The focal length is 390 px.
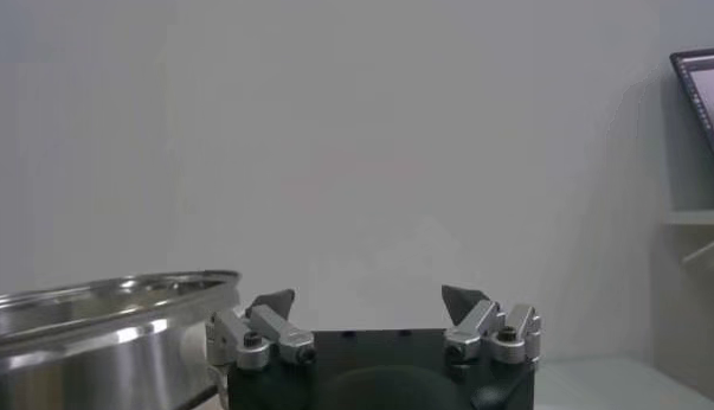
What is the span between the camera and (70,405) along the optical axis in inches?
8.28

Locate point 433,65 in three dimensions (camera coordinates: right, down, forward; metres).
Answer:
(0.117, -0.212, 0.598)

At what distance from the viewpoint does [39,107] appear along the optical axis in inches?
24.10

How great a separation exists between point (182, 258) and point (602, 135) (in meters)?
0.67

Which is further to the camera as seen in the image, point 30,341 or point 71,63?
point 71,63

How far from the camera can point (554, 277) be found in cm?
58.7

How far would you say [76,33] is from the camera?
60.8 centimetres

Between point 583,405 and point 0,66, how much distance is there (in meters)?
0.96

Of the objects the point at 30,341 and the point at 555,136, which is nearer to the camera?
the point at 30,341

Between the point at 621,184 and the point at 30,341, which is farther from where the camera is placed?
the point at 621,184

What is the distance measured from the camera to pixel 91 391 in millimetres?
216

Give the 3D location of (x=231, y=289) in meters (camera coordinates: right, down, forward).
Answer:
(-0.102, 0.069, 0.317)

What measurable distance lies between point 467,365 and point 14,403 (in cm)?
22.7

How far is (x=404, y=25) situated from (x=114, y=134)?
48.1 centimetres

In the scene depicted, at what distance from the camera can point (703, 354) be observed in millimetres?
575

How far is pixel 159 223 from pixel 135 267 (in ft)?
0.26

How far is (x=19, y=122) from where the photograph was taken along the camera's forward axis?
0.61 metres

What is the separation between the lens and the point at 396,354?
0.15 metres

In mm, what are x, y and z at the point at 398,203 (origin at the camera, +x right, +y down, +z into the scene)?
(64, -2, 602)

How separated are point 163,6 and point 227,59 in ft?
0.41

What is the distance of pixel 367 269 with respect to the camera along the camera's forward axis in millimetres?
603
